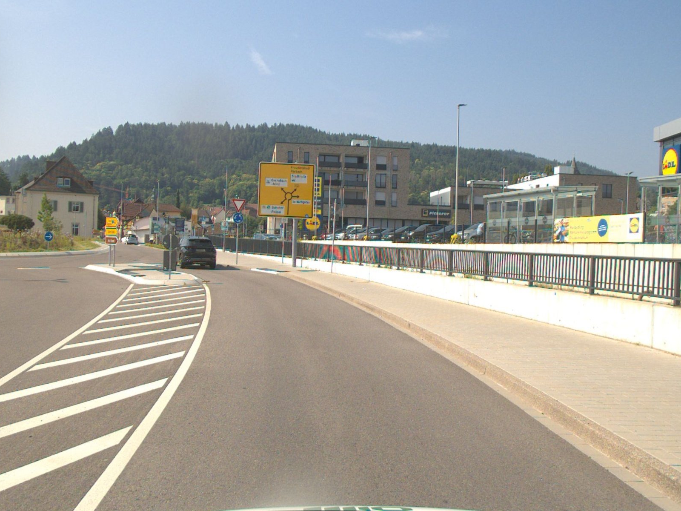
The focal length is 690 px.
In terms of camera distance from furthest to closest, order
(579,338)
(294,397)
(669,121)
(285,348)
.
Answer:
(669,121) → (579,338) → (285,348) → (294,397)

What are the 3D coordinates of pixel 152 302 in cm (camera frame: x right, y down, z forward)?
(-500, 121, 1812)

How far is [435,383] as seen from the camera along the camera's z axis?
804 cm

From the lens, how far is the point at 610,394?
7024 mm

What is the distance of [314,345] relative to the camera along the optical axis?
11034mm

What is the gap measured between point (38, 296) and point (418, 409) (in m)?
16.7

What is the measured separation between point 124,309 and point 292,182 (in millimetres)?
22617

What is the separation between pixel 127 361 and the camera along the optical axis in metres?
9.07

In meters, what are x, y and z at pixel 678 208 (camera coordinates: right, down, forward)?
(13.45, -1.81, 27.73)

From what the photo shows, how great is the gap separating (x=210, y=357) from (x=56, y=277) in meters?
21.1

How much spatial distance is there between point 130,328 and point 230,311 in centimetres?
376

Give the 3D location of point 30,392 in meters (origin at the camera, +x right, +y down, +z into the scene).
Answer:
(-3.21, 1.36, 7.05)

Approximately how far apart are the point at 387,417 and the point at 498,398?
4.97 feet

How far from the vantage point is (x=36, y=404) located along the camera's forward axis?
6514mm

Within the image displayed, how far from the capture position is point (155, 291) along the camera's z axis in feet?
71.4

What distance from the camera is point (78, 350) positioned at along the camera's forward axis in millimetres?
10057

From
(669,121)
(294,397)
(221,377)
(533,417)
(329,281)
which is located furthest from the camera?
(669,121)

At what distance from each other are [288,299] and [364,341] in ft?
27.2

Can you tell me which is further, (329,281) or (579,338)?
(329,281)

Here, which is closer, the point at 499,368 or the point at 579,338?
the point at 499,368

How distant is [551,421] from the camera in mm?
6301

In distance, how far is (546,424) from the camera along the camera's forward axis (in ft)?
20.4

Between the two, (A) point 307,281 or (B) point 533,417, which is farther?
(A) point 307,281
